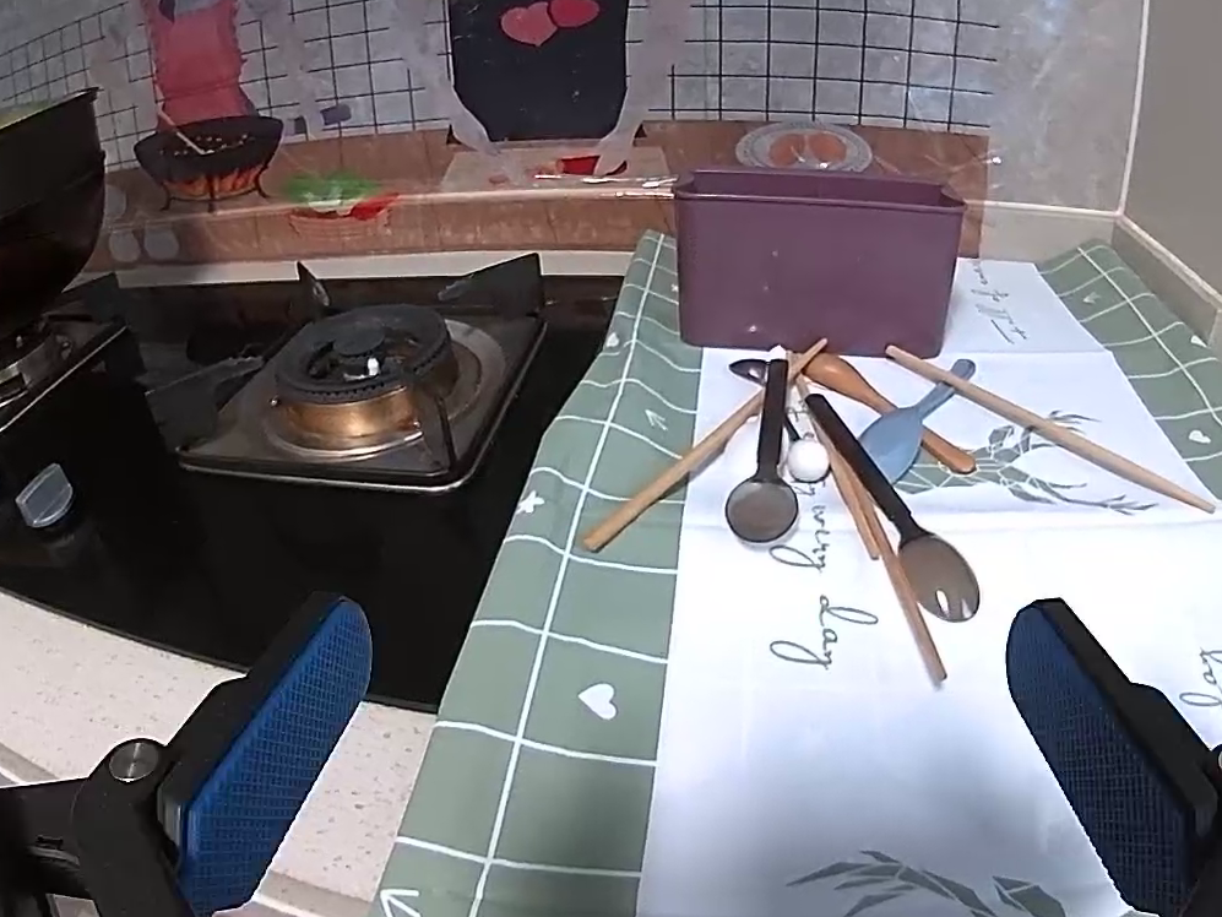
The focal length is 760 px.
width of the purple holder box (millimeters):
179
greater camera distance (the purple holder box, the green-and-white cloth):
purple holder box
